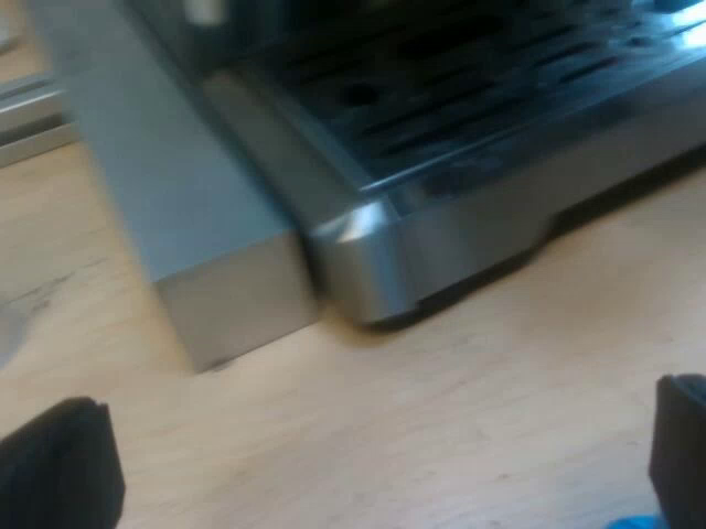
What's the camera depth reading for the dark slotted drip tray @ (463, 77), in meters? Round it.
0.27 m
Compute the depth of the pale wooden table @ (463, 419) in camera coordinates. Answer in meters. Round it.
0.22 m
Which one is deeper in the image, the surface at (21, 419) or the surface at (120, 100)?
the surface at (120, 100)
How far is the dark slotted drip tray @ (463, 77) to the brushed-steel espresso machine @ (364, 237), in meters? Round it.
0.09 m
Say how far the surface at (592, 206) is from the pale wooden table @ (463, 419). Answer in meters. Round it.
0.12 m
Depth to the brushed-steel espresso machine @ (364, 237), please. Answer in meters. Round it.
0.22 m
